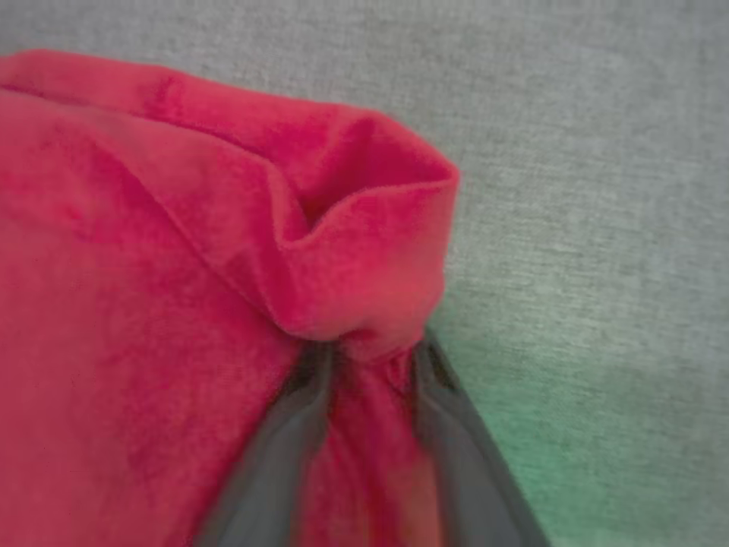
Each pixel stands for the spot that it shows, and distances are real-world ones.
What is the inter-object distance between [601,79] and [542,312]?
6.3 cm

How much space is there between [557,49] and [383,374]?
0.311ft

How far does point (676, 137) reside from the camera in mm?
96

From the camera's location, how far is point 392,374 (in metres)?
0.087

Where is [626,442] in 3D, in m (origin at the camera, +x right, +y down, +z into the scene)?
(0.067, 0.043, 0.095)

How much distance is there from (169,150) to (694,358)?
13.9 cm

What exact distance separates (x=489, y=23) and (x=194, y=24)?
0.257ft

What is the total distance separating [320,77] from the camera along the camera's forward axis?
96mm

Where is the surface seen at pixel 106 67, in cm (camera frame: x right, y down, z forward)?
(-6.6, -5.3, 9.3)

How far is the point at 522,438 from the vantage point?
0.314 feet

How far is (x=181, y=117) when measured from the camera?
9.1cm

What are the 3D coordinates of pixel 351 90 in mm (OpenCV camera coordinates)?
(-3, -47, 96)

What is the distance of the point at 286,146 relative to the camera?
0.089 meters

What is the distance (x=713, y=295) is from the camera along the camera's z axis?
0.095 metres

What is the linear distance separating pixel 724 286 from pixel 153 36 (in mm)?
164

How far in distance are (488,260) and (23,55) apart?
132 mm

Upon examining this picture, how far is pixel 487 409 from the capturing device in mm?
95

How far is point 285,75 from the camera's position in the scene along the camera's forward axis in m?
0.097
